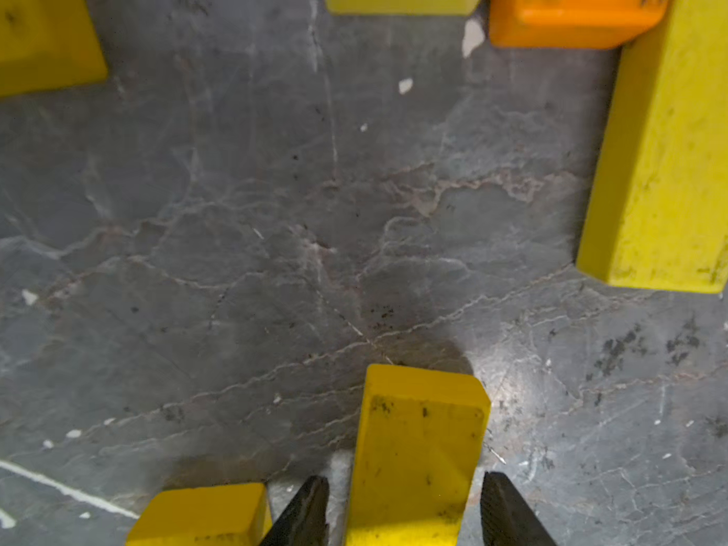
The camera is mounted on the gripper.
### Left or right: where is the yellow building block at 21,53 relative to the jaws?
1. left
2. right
1

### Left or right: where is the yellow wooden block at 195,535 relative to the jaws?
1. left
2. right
1

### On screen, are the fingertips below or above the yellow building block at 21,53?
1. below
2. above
1

